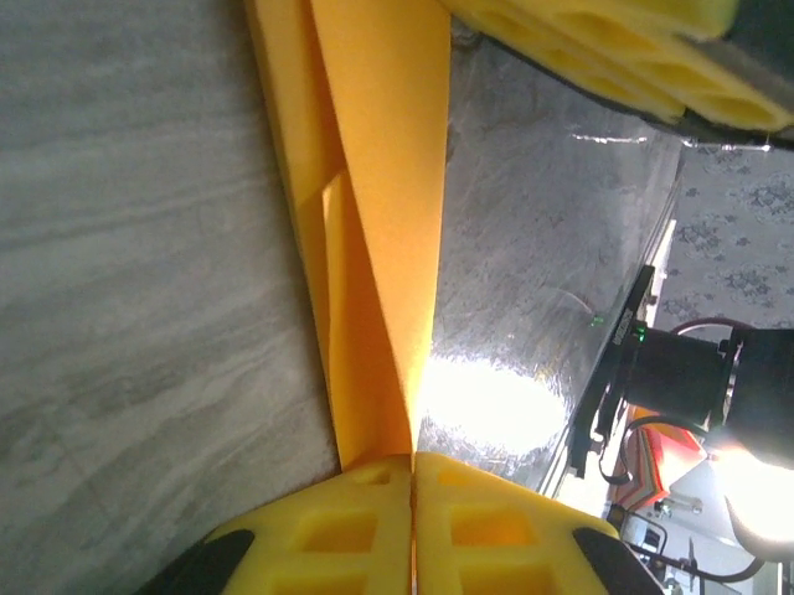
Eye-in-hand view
* **TCP correction for the sheet @ (372, 186) (centimeters; use signs: + is right and down):** [-0.6, -5.6]
